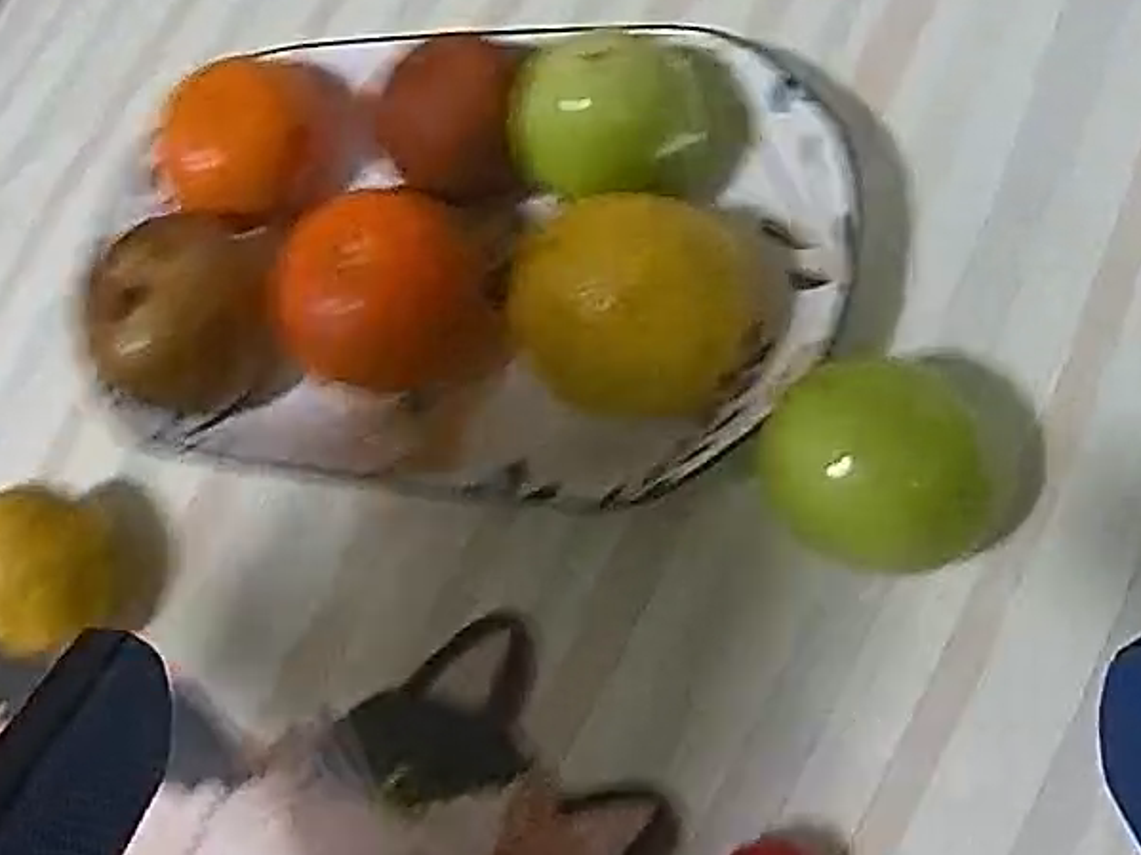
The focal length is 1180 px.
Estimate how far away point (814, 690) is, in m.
0.30
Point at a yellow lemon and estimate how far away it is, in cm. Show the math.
Position in the image: (633, 292)
Opposite edges: (509, 305), (757, 305)
Apparent span = 757 - 509 = 248 px
Physical span ≈ 6.4 cm
Depth = focal length × physical span / apparent span = 1180 × 6.4 / 248 = 30.5 cm
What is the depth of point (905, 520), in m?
0.27
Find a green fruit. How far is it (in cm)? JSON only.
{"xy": [612, 111], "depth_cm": 32.0}
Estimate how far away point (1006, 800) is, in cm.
27.4
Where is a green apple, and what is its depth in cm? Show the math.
Position in the image: (877, 463)
Opposite edges: (840, 359), (905, 571)
Apparent span = √((905 - 840)² + (571 - 359)²) = 222 px
Physical span ≈ 5.4 cm
Depth = focal length × physical span / apparent span = 1180 × 5.4 / 222 = 28.7 cm
